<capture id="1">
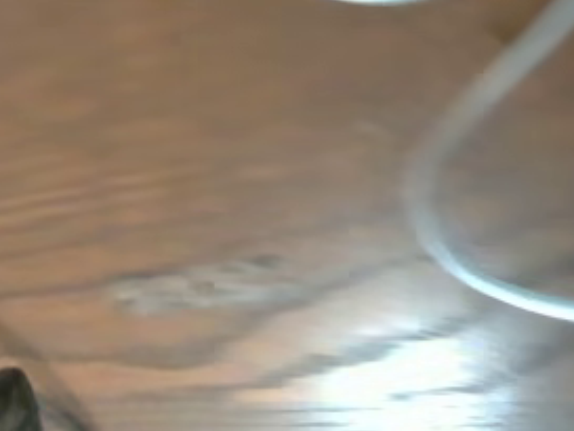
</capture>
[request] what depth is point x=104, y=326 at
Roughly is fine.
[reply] 28 cm.
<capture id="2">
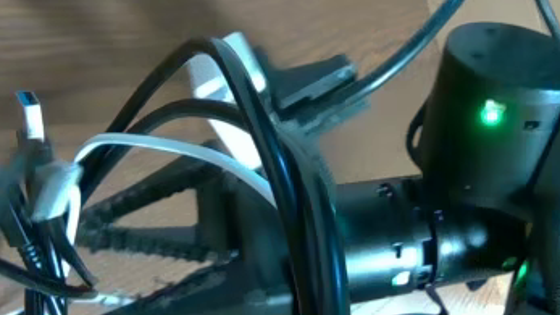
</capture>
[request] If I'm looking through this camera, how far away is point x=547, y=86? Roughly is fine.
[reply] 18 cm.
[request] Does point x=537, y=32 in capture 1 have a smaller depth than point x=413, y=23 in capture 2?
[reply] Yep.
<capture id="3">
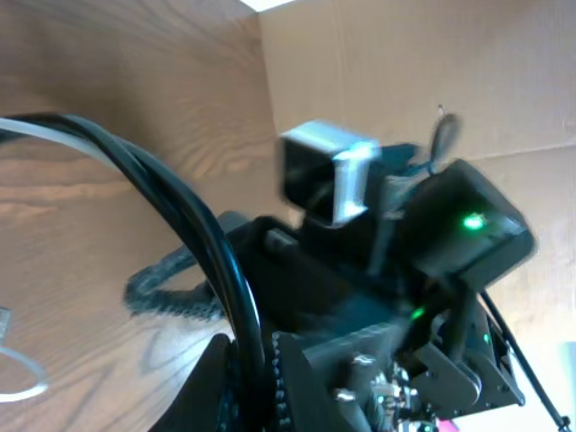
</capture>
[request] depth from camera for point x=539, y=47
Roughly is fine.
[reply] 78 cm.
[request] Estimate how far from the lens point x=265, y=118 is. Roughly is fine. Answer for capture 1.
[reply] 22 cm.
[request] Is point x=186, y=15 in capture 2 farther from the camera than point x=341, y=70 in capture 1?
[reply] Yep.
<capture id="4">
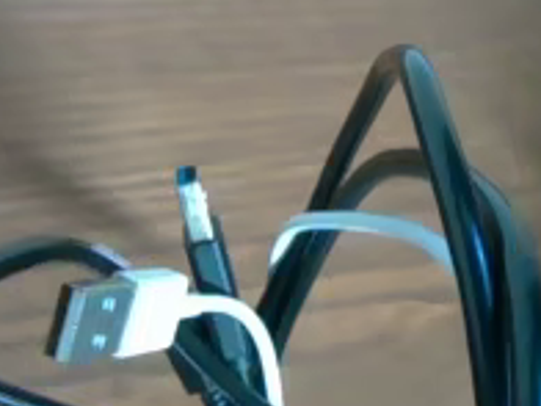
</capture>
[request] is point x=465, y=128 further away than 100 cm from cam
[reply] Nope.
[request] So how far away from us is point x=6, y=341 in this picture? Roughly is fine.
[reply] 34 cm.
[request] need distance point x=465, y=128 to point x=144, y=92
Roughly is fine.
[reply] 16 cm.
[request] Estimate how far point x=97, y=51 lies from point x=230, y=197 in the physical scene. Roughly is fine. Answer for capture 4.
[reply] 8 cm.
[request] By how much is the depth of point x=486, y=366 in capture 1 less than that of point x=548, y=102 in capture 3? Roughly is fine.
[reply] 59 cm.
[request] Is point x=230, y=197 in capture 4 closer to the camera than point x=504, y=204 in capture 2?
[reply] Nope.
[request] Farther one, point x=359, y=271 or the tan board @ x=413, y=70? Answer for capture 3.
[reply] The tan board @ x=413, y=70.
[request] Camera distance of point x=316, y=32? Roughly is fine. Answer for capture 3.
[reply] 89 cm.
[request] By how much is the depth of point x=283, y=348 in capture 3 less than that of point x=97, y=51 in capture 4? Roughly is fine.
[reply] 29 cm.
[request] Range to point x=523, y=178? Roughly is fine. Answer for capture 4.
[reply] 47 cm.
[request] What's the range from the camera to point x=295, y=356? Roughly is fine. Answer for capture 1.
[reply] 24 cm.
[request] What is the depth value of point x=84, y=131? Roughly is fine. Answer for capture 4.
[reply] 37 cm.
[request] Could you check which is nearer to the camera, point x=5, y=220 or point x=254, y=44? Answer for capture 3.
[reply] Point x=5, y=220.
